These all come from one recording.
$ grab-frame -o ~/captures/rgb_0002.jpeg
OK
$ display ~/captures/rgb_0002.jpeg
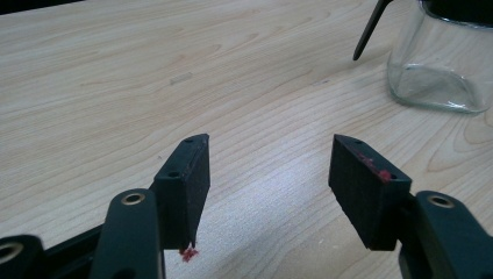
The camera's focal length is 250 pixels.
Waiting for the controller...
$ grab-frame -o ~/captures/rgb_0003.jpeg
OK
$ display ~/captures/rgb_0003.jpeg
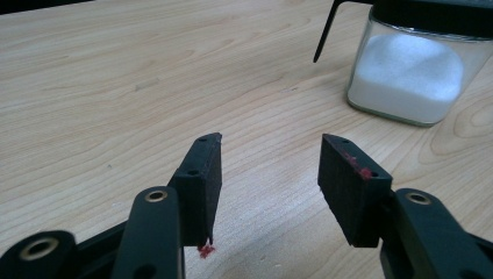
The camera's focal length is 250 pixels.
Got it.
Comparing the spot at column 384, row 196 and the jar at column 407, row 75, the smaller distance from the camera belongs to the spot at column 384, row 196.
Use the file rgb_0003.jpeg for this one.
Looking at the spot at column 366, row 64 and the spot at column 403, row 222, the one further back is the spot at column 366, row 64.
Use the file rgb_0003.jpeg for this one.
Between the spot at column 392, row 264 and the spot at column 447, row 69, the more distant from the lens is the spot at column 447, row 69.
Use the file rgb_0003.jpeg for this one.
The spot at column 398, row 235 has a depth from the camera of 3 inches.
